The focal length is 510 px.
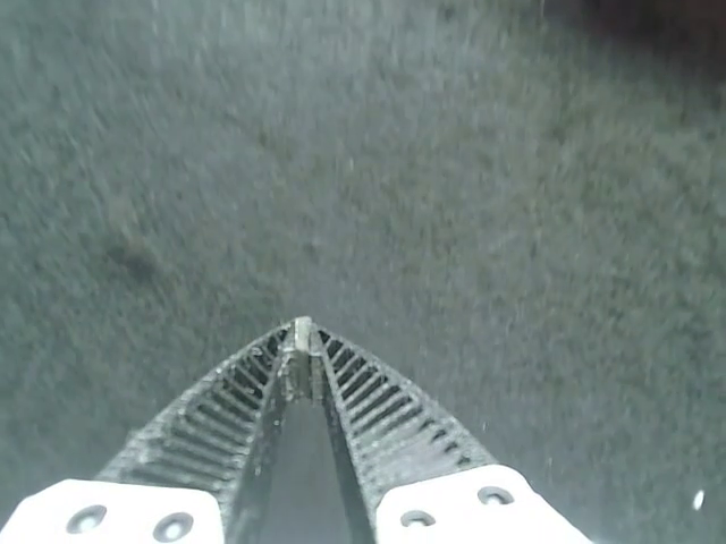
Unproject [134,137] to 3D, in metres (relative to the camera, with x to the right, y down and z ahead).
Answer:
(-0.066, -0.038, 0.155)

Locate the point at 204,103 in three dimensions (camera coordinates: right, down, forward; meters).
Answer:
(-0.045, -0.049, 0.157)

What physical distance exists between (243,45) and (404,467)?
13.2cm

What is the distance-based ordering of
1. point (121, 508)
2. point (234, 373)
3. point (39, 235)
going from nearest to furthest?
1. point (121, 508)
2. point (234, 373)
3. point (39, 235)

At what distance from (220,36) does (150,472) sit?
0.13 meters

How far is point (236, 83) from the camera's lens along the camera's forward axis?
0.518 ft

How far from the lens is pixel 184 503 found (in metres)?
0.07

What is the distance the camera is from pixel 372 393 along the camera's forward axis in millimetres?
102

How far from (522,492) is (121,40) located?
0.16m

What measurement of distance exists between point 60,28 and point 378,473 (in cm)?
16.1

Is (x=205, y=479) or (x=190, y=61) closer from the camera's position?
(x=205, y=479)

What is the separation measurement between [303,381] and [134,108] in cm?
10.0

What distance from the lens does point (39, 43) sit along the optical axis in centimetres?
15.8

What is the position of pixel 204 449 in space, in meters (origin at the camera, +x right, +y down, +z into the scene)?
(-0.025, 0.031, 0.088)

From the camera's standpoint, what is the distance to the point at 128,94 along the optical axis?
156 mm

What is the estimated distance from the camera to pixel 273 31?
6.32 inches

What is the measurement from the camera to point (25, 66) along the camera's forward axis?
157mm

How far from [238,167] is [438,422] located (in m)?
0.10

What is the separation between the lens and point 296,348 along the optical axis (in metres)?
0.12

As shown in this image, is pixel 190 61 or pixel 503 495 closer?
pixel 503 495

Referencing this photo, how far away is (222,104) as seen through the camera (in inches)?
6.18

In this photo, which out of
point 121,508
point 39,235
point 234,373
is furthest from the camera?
point 39,235
